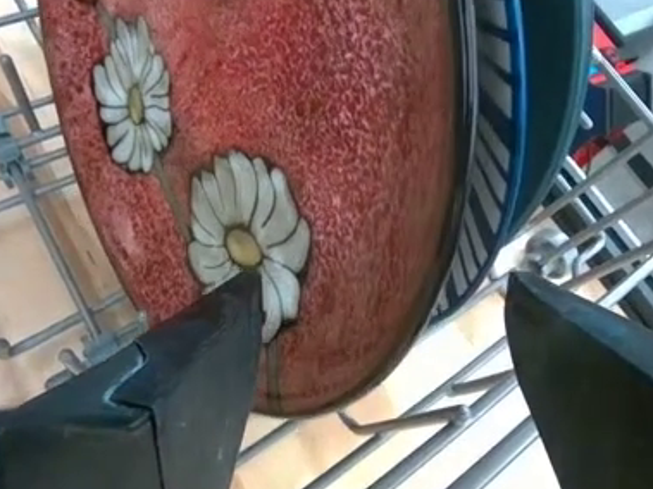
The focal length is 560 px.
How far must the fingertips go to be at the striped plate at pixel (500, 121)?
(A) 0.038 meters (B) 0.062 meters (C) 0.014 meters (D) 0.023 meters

A

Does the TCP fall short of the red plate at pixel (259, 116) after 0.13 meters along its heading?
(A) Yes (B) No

B

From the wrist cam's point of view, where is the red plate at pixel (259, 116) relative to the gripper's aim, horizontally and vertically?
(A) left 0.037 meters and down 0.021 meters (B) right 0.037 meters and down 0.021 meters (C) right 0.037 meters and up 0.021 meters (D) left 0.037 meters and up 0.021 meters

D

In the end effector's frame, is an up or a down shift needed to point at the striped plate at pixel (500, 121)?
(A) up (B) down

A

